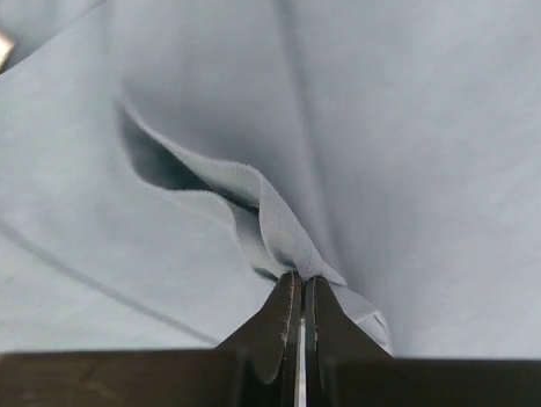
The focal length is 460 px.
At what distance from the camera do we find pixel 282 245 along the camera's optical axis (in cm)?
16.4

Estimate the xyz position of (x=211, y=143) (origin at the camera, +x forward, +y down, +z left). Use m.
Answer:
(0.185, -0.024, 0.023)

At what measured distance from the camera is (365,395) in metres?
0.032

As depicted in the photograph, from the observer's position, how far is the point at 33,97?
18.1 centimetres

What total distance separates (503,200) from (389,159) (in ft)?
0.180

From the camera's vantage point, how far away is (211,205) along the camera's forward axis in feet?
0.612

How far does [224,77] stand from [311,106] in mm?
35

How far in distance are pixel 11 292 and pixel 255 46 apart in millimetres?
150

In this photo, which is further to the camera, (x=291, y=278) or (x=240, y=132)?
(x=240, y=132)

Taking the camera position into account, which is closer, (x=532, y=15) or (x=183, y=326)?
(x=532, y=15)

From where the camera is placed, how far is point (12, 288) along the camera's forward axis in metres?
0.206

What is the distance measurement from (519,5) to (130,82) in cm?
15.0

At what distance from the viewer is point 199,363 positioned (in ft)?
0.114

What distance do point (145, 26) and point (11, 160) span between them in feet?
0.249

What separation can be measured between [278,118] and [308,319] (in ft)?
0.330

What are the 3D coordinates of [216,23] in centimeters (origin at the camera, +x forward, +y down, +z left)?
(17.2, -6.5, 2.0)

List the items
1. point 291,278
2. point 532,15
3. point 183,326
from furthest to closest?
point 183,326, point 532,15, point 291,278

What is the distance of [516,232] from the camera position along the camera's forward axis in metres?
0.194

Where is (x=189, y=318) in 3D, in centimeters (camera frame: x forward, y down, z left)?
(21.0, 5.3, 3.7)

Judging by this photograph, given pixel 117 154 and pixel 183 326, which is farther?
pixel 183 326

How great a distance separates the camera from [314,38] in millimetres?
172

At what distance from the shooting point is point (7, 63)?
17.7 centimetres

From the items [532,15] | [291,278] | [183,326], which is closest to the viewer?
[291,278]
